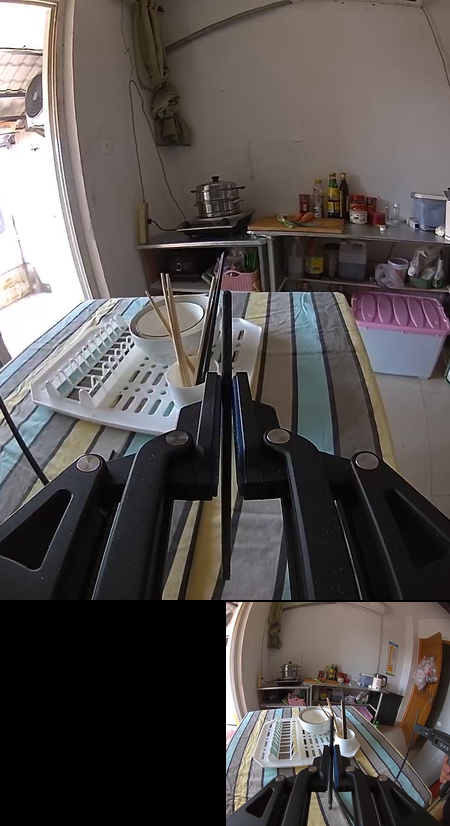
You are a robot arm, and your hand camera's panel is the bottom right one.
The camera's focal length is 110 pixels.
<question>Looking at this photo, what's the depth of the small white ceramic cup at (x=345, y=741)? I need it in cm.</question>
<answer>33.0 cm</answer>
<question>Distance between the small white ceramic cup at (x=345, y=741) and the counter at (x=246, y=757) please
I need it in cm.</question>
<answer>36.1 cm</answer>
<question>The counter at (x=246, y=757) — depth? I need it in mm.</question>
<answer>244 mm</answer>
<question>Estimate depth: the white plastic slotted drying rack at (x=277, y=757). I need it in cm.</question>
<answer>27.9 cm</answer>
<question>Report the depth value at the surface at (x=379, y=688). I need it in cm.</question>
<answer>138.4 cm</answer>
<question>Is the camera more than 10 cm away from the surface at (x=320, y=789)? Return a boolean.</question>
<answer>false</answer>
